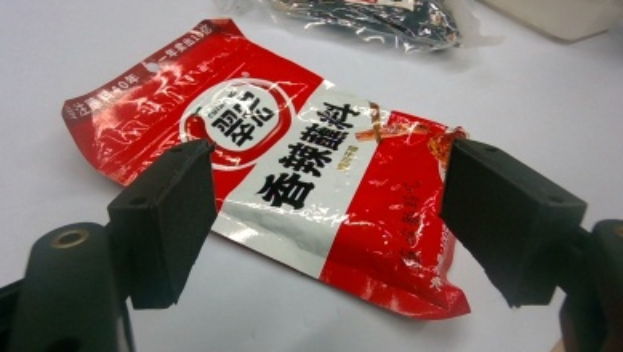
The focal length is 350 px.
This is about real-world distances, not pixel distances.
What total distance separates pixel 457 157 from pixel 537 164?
0.622 feet

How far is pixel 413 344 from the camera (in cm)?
14.9

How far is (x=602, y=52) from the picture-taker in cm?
40.8

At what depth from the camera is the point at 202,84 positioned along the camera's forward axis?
228mm

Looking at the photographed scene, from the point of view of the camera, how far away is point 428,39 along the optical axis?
32.0 centimetres

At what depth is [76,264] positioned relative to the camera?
0.06 metres

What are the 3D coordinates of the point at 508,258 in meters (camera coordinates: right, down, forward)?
(0.047, 0.020, 0.083)

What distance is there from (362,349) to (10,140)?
0.21 meters

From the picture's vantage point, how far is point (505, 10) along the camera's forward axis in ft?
1.43

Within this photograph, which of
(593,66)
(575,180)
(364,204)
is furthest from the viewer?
(593,66)

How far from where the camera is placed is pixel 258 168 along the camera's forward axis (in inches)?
7.54

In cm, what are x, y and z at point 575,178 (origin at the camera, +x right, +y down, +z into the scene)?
(18.5, 0.2, 24.4)

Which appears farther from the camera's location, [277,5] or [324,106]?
[277,5]

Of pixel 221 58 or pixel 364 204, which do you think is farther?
pixel 221 58

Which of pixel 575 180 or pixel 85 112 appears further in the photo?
pixel 575 180

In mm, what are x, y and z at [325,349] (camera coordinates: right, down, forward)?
(6, 71, 142)

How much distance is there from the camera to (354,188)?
0.18 meters

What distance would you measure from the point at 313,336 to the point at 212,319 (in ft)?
0.14

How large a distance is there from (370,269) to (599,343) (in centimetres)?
9.9

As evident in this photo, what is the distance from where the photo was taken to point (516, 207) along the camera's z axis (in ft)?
0.26

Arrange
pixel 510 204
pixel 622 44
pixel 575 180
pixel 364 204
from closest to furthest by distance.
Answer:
pixel 510 204
pixel 364 204
pixel 575 180
pixel 622 44

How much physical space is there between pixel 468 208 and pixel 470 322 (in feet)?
0.30

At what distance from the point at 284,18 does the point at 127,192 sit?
0.938ft
